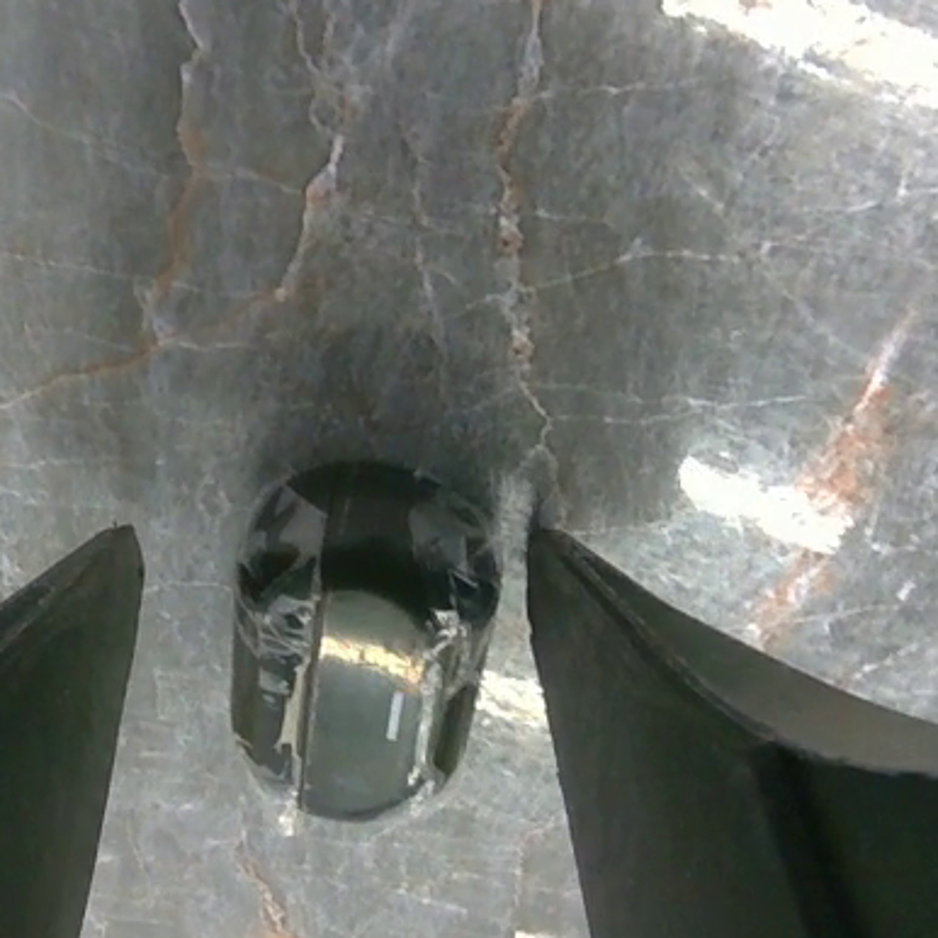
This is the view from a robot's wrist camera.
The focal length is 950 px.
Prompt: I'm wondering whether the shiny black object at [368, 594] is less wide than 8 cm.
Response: Yes.

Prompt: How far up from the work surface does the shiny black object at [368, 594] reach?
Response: 2.6 cm.

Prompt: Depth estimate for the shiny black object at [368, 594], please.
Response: 13.1 cm.

